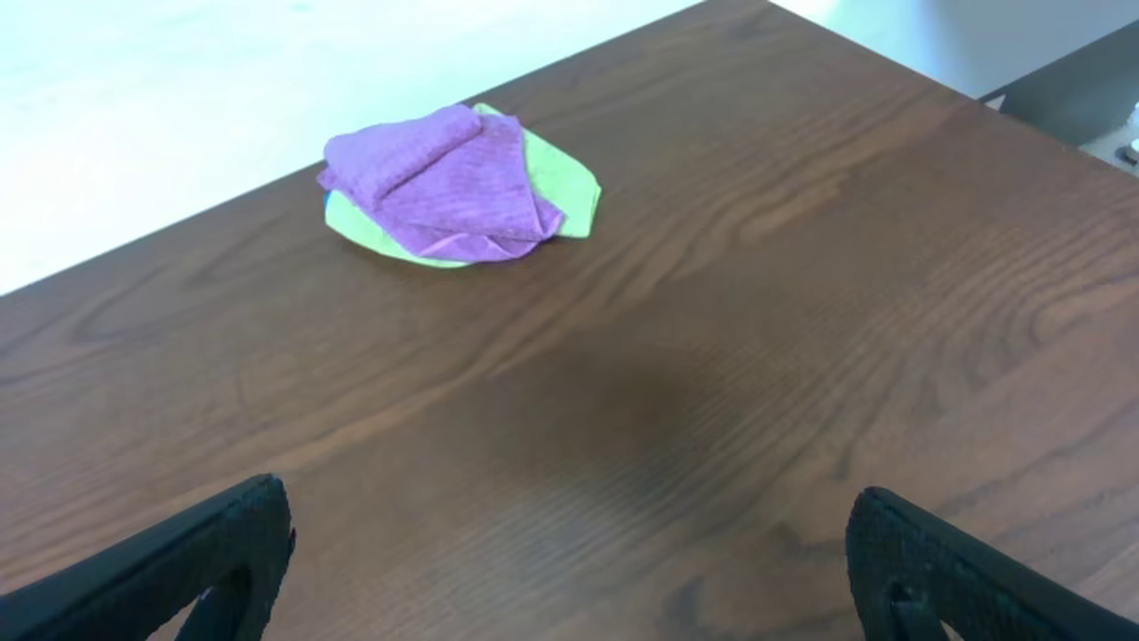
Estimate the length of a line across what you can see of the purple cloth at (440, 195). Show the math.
True size ≈ 12.2 cm
Endpoints: (421, 119), (456, 259)
Apparent size = √((456 − 421)² + (259 − 119)²) = 144 px
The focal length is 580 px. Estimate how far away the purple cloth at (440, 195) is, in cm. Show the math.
Distance from the camera = focal length × true size / apparent size = 580 × 12.2 / 144 = 49.1 cm
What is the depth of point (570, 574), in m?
0.322
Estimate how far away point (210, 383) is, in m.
0.442
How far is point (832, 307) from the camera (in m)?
0.406
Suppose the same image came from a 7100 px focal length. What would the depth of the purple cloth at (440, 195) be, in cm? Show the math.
Distance from the camera = focal length × true size / apparent size = 7100 × 12.2 / 144 = 601.5 cm
